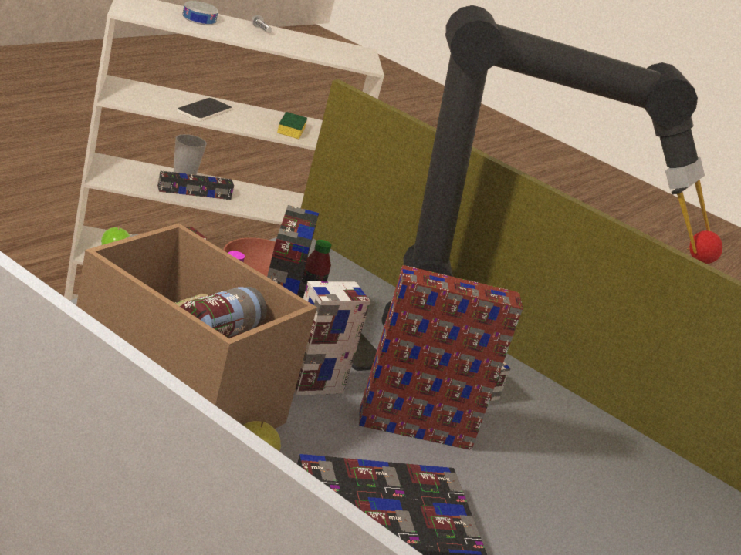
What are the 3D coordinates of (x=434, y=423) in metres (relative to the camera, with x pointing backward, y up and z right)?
(-1.916, -0.241, 0.105)

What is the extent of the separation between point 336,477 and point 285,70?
4872 millimetres

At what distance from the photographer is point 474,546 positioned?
1.652 metres

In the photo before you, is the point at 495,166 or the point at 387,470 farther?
the point at 495,166

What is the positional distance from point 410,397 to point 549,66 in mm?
624

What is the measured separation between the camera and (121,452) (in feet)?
4.186

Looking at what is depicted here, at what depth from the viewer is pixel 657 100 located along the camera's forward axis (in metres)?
2.082

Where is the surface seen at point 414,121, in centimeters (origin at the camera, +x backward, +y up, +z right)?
(-227.6, 30.6, 8.7)

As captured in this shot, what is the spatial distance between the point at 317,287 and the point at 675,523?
0.704m

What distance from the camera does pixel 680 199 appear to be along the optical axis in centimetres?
214.0

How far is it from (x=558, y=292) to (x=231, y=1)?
4890 mm

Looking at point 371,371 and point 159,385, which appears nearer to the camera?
point 159,385

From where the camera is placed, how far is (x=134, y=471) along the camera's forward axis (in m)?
1.269

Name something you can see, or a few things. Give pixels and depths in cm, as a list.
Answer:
- jar [230, 310]: 173.1 cm

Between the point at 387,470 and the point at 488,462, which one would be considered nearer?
the point at 387,470

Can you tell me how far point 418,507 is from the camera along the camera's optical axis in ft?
5.576

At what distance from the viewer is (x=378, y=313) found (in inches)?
89.74

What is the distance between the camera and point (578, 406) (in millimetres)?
2158
